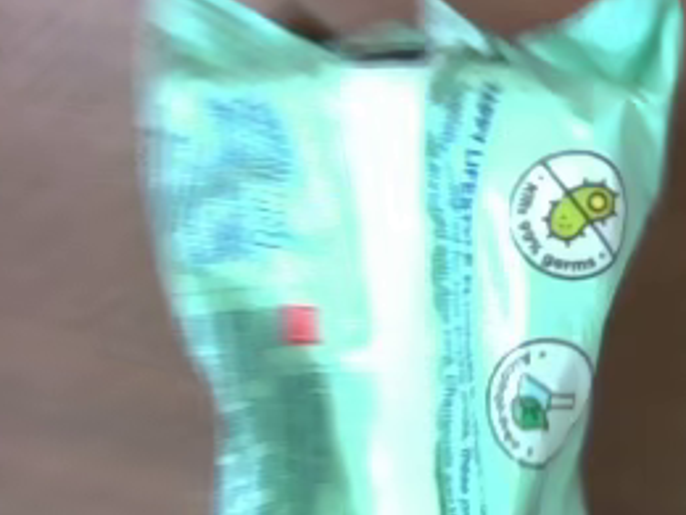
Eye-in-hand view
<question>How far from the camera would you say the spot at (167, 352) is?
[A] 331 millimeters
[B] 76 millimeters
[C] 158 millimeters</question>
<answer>[C]</answer>
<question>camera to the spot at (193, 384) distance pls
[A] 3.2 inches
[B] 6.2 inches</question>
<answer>[B]</answer>
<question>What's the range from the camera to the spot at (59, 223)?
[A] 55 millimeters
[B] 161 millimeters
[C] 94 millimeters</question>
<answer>[B]</answer>
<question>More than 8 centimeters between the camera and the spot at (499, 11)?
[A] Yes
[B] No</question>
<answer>[A]</answer>
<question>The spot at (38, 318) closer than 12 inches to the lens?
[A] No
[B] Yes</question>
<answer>[B]</answer>
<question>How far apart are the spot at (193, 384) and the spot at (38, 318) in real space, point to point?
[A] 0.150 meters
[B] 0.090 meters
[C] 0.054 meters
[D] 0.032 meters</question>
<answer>[D]</answer>
